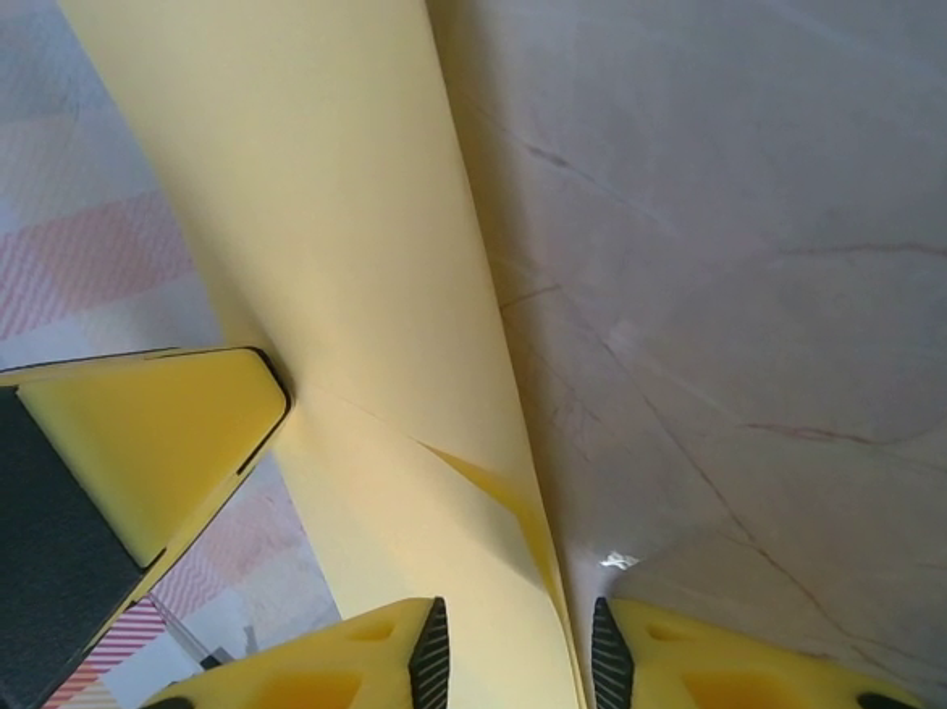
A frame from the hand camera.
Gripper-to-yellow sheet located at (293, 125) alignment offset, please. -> I'd say 3 centimeters left and 7 centimeters up.
